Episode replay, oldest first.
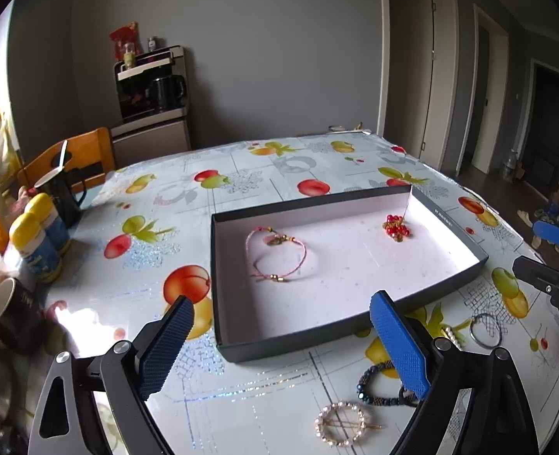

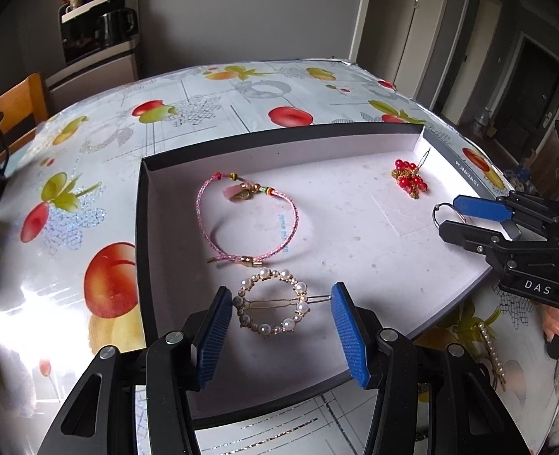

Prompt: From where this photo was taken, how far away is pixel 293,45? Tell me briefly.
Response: 110.8 centimetres or so.

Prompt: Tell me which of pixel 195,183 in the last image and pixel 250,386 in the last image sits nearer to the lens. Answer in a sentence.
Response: That's pixel 250,386 in the last image.

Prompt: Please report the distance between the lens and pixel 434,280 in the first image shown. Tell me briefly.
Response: Roughly 22.7 centimetres.

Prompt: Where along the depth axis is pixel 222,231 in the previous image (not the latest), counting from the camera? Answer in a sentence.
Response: It's about 28.9 centimetres away.

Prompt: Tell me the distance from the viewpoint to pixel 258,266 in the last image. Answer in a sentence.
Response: The depth is 14.9 centimetres.

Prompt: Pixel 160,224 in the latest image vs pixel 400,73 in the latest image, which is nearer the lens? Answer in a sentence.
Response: Pixel 160,224 in the latest image is closer.

